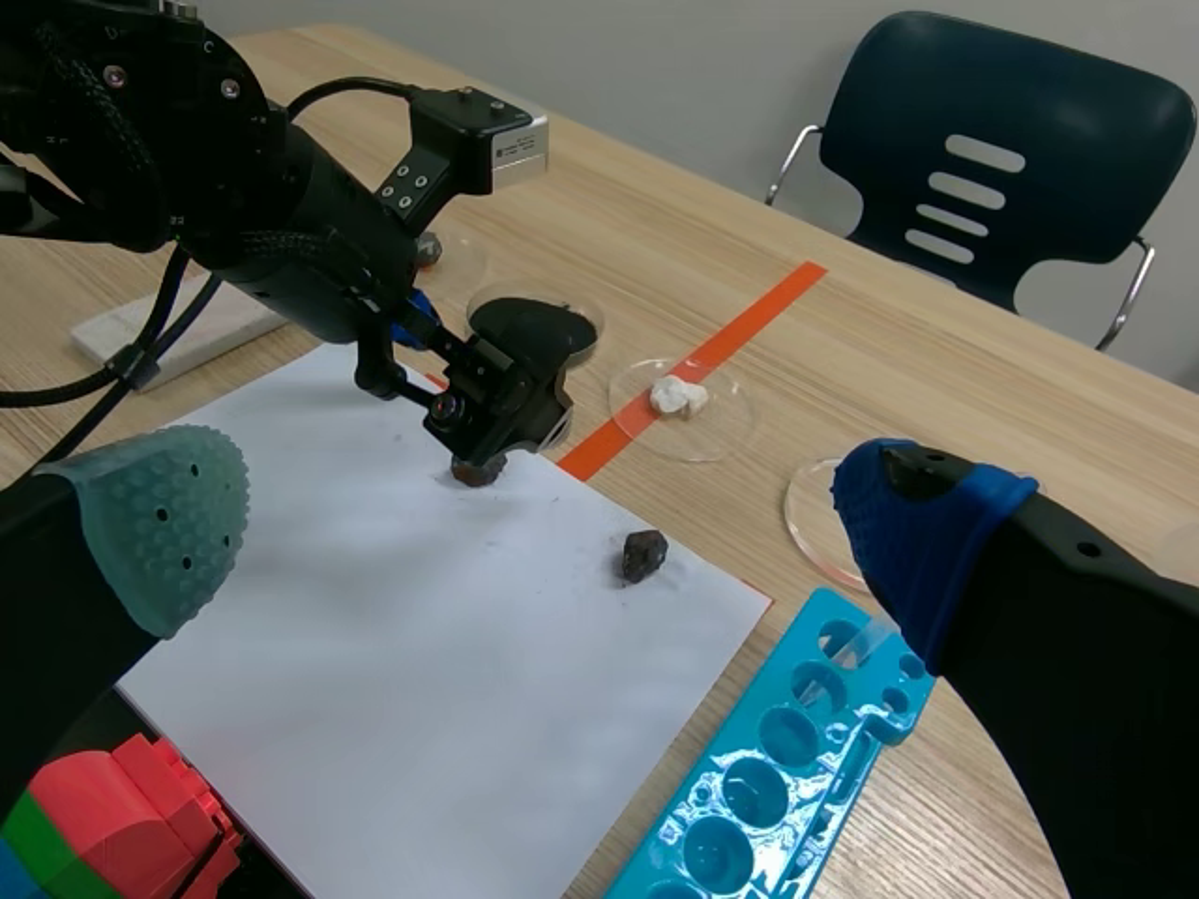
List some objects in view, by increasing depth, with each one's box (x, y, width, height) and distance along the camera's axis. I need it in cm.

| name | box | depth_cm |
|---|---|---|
| red plastic block | [28, 751, 167, 148] | 21.2 |
| red plastic block | [112, 734, 105, 124] | 23.1 |
| white paper sheet | [122, 346, 644, 553] | 30.5 |
| dark rock | [622, 530, 47, 54] | 34.5 |
| dark rock | [451, 455, 57, 34] | 38.1 |
| clear petri dish | [783, 459, 84, 133] | 40.0 |
| orange tape strip | [560, 262, 266, 219] | 42.0 |
| white power strip | [71, 275, 214, 115] | 42.9 |
| white crumpled piece | [650, 375, 60, 45] | 44.0 |
| clear petri dish | [609, 360, 148, 103] | 45.1 |
| clear petri dish | [466, 281, 139, 86] | 49.6 |
| dark rock | [416, 232, 28, 38] | 51.3 |
| clear petri dish | [414, 221, 75, 88] | 52.7 |
| dark blue chair | [766, 11, 431, 339] | 107.8 |

